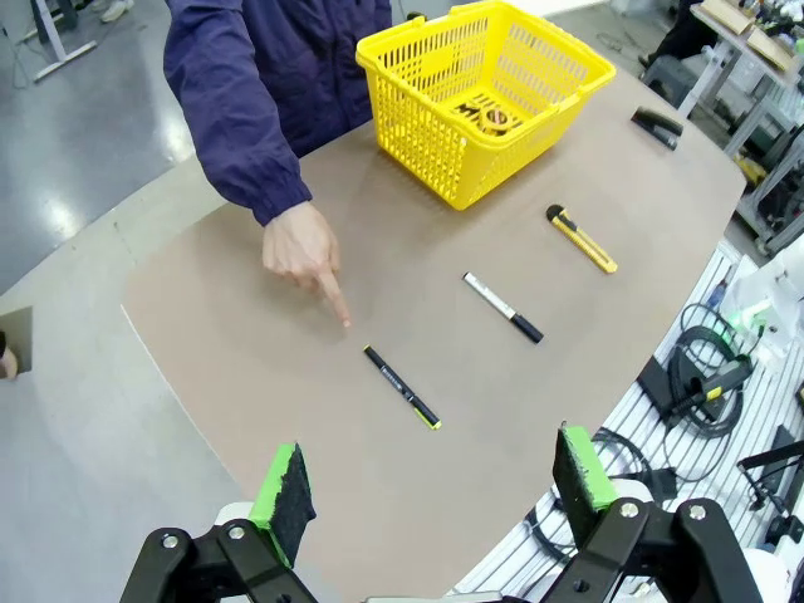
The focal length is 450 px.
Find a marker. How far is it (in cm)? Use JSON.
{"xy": [486, 294], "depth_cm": 61.3}
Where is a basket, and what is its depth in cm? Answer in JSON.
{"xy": [475, 88], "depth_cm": 79.3}
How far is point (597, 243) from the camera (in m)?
0.682
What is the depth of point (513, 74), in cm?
74.7
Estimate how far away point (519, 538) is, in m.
0.600
